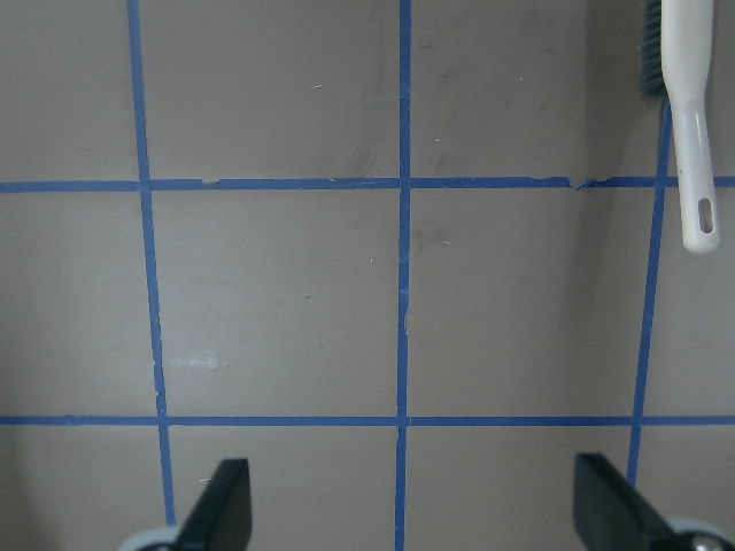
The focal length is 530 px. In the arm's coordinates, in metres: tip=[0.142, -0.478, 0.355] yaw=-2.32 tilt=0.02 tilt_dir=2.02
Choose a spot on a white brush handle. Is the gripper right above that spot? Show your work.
White brush handle: at (685, 17)
Spot straight below the gripper: (387, 292)
Error right in the picture ≈ 0.237 m
Error up in the picture ≈ 0.223 m
Picture right, in the arm's axes = (cos(yaw), sin(yaw)) = (cos(-2.32), sin(-2.32)) = (-0.681, -0.732)
Picture up, in the arm's axes = (-sin(yaw), cos(yaw)) = (0.732, -0.681)
Move = error right · picture right + error up · picture up = 0.237 · (-0.681, -0.732) + 0.223 · (0.732, -0.681) = (0.002, -0.325) m
New position = tip + move = (0.142, -0.478) + (0.002, -0.325) = (0.144, -0.803) m
Length of the move = √(0.002² + (-0.325)²) = 0.325 m
Lined up (within 0.02 m)? 0.325 ≥ 0.02, so no
